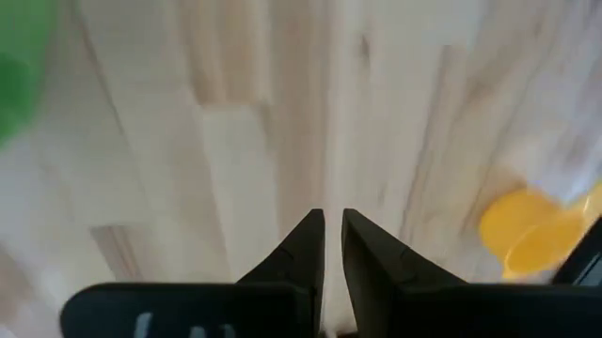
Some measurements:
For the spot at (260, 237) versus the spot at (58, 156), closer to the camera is the spot at (58, 156).
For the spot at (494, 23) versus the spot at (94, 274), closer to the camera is the spot at (494, 23).
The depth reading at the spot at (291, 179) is 22.3 centimeters.
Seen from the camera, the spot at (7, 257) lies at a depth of 20.4 centimeters.
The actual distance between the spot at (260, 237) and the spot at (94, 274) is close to 12.7 centimeters.
